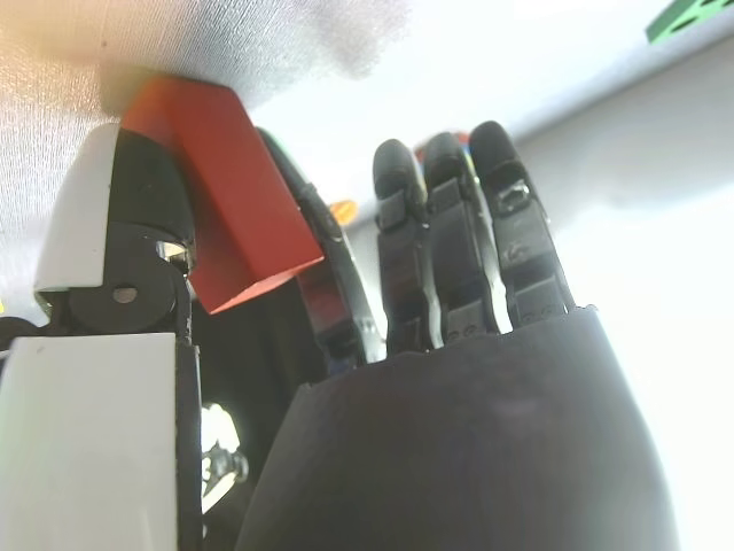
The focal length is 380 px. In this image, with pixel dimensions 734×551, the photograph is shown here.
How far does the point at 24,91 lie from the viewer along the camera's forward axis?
8.4 cm

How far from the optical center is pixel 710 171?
28.2 cm

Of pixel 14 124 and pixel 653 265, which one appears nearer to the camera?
pixel 14 124

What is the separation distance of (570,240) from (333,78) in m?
0.293

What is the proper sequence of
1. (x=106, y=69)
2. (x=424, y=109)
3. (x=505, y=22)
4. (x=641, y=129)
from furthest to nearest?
(x=641, y=129) → (x=424, y=109) → (x=505, y=22) → (x=106, y=69)

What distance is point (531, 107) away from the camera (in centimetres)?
25.6

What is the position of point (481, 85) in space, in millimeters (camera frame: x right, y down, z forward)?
(44, -102, 186)

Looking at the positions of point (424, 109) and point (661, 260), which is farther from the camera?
point (661, 260)

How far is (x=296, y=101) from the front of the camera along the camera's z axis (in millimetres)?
137

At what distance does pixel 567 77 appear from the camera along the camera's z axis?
0.221 metres

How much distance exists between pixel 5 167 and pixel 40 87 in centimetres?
4.1

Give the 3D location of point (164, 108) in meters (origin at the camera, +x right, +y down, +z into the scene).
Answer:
(-0.055, -0.045, 0.091)

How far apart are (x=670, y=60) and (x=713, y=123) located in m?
0.058

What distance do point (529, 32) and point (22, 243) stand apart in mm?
234

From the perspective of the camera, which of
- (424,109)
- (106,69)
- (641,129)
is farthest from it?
(641,129)

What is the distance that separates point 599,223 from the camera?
33.7cm

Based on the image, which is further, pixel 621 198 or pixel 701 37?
pixel 621 198

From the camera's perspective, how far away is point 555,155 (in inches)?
13.48

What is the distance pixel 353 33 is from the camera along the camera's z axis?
11.1 centimetres

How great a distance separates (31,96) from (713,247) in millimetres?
402

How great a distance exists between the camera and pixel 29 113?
0.091 m

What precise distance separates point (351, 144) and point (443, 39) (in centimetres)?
7.9

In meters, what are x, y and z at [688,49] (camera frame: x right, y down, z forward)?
(0.203, -0.167, 0.252)
